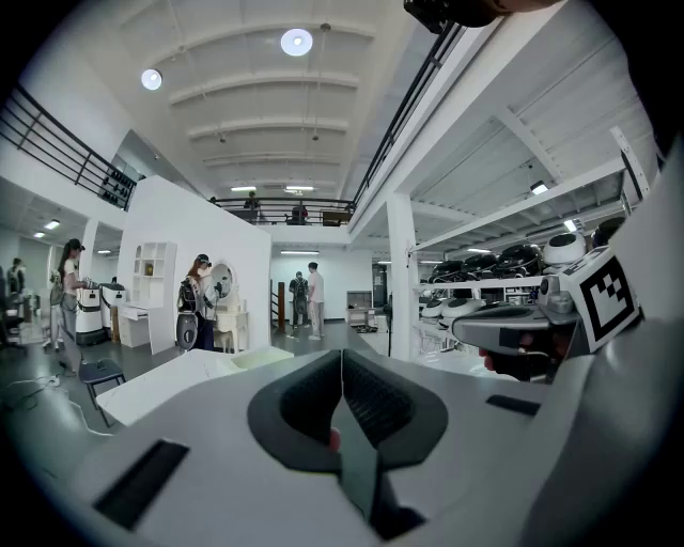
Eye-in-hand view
(1) Estimate the camera's range to the surface at [361, 263]. In m, please.
Solution: 5.69 meters
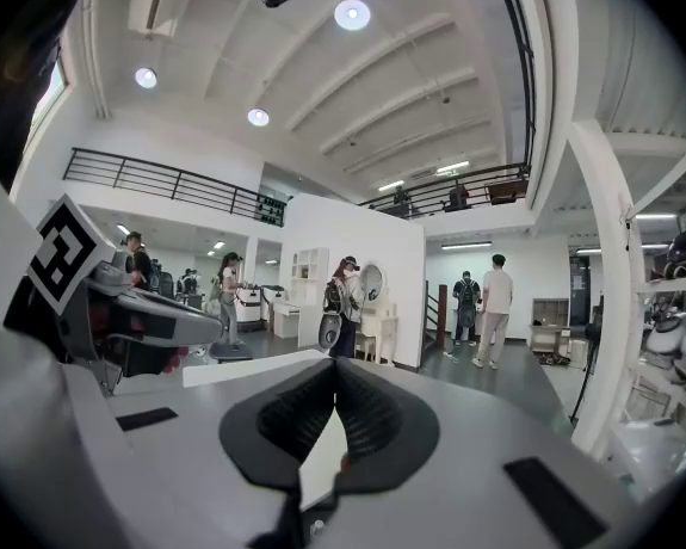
(2) Estimate the camera's range to the surface at [501, 242]. In m, please.
Solution: 3.55 meters
